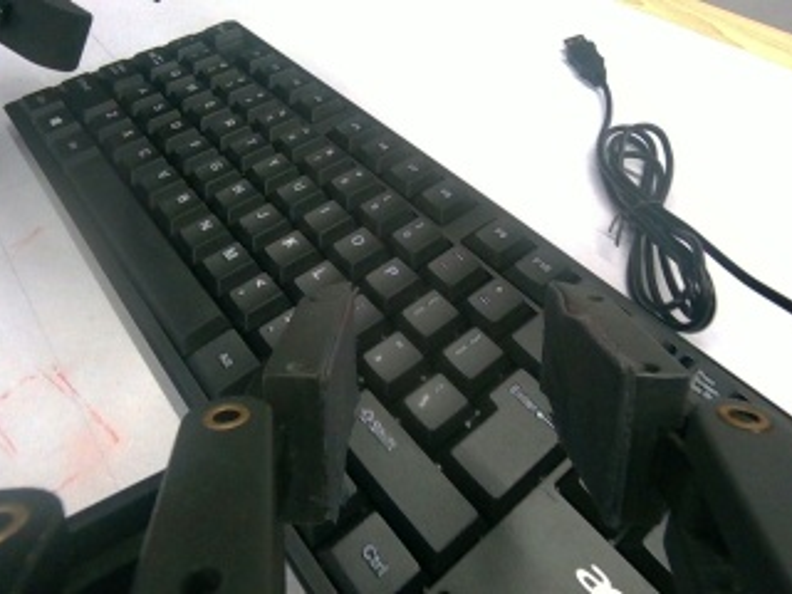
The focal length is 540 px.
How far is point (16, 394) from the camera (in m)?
0.17
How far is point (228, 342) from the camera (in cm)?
16.3
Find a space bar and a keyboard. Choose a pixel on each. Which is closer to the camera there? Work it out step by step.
Space bar: at (189, 315), depth ≈ 17.0 cm
Keyboard: at (248, 196), depth ≈ 20.3 cm
Comparison: 17.0 < 20.3
Closer: space bar
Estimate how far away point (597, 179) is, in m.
0.24
